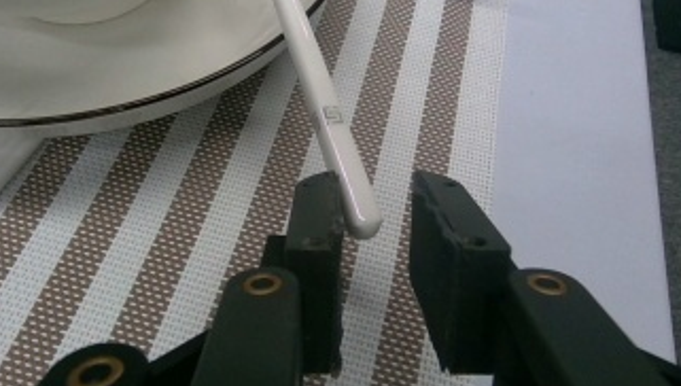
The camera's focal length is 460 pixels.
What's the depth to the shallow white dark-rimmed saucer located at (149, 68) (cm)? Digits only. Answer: 14.9
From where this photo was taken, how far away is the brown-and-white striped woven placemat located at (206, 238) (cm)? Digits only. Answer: 13.2
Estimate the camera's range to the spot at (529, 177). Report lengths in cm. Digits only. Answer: 15.1
